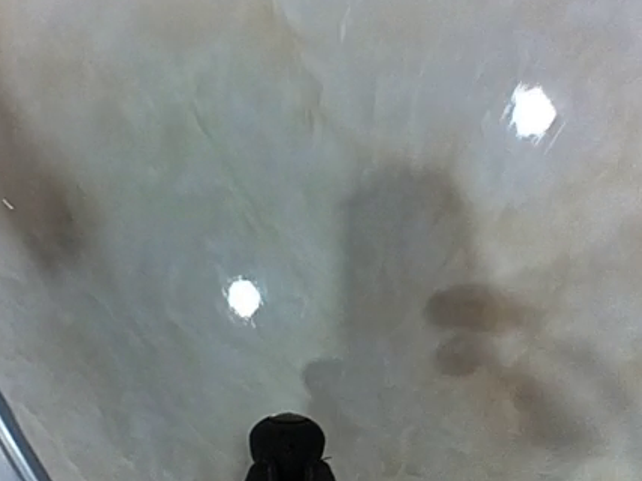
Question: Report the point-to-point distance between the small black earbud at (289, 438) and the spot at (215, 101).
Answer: Approx. 4.3 inches

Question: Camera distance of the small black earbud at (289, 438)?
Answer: Approx. 3.8 inches

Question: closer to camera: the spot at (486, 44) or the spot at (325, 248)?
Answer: The spot at (486, 44)

